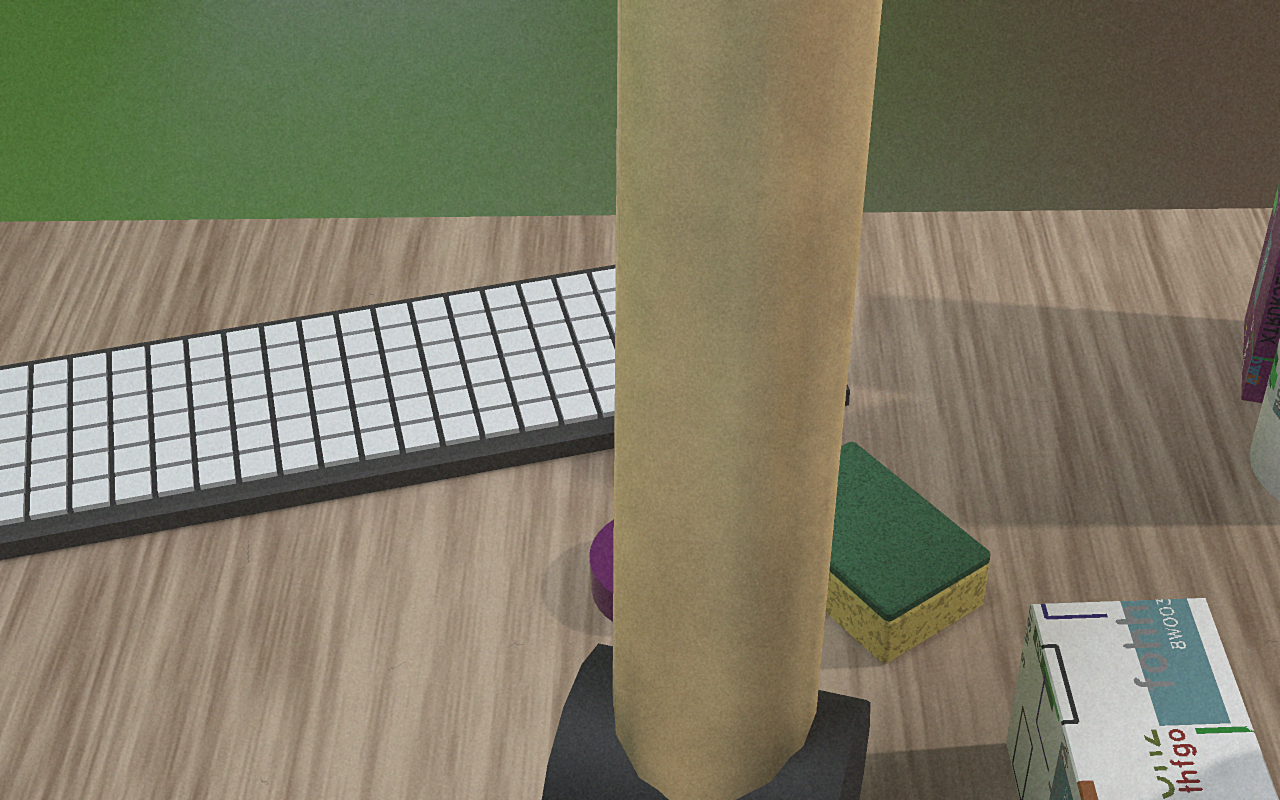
Query: What's the distance to the keyboard located at (304,410) from the camera position?
[A] 121.9 centimetres
[B] 84.6 centimetres
Result: [B]
Query: I want to know how far the sponge located at (897,561) is from the camera.
[A] 73.9 centimetres
[B] 46.4 centimetres
Result: [A]
Query: What distance separates pixel (864,411) from the camera?
[A] 41.9 centimetres
[B] 86.1 centimetres
Result: [B]
